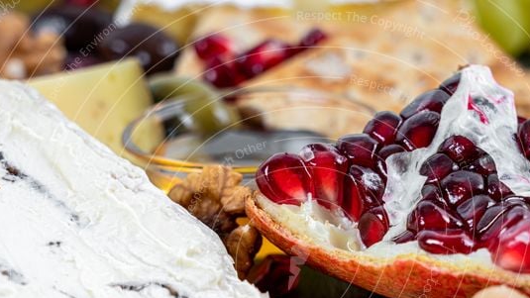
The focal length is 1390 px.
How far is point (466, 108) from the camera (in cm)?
25.3
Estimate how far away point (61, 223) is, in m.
0.247
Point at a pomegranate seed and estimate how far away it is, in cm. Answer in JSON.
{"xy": [524, 246], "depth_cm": 22.9}
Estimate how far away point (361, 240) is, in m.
0.248
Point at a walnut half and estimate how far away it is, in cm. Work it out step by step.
Position in the image: (221, 211)
Edge pixels: (197, 172), (253, 263)
Span in the image = √((253 − 197)² + (263 − 172)²) = 107 px
Physical span ≈ 2.1 cm
Depth = focal length × physical span ÷ span in the image = 1390 × 2.1 ÷ 107 = 27.3 cm
